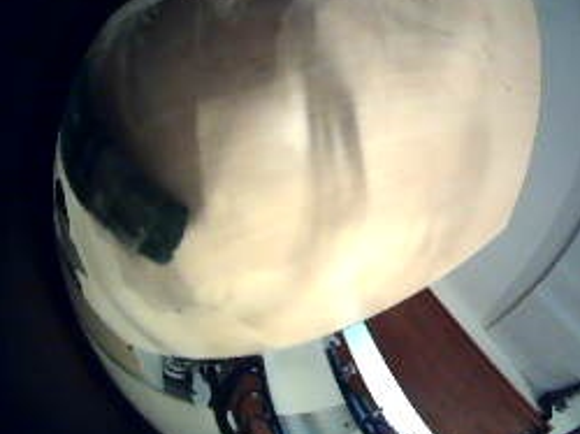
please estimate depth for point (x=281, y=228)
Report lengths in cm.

About 8.5 cm.

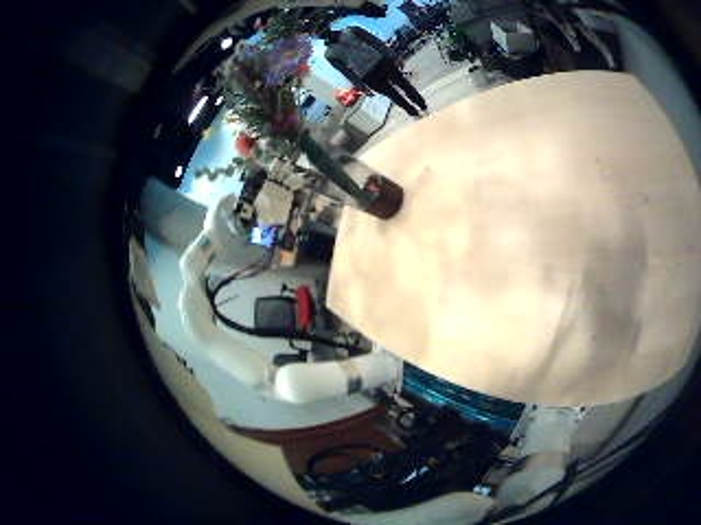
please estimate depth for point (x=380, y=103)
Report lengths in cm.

About 234.9 cm.

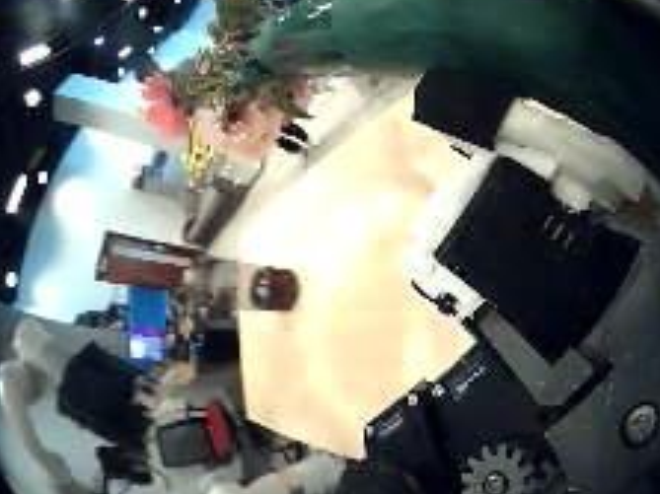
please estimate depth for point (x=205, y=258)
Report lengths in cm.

About 45.1 cm.

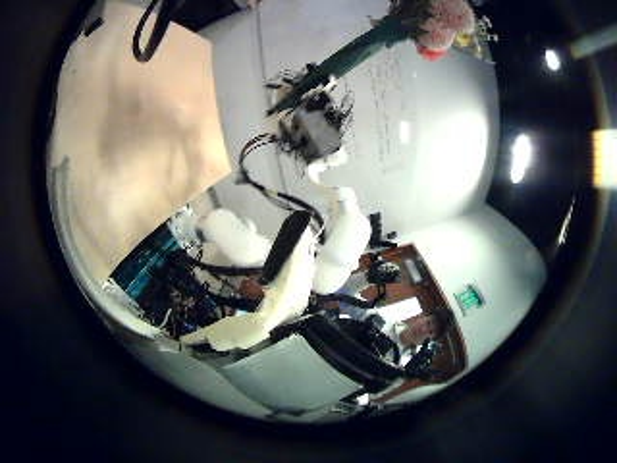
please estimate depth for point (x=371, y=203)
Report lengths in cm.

About 123.6 cm.

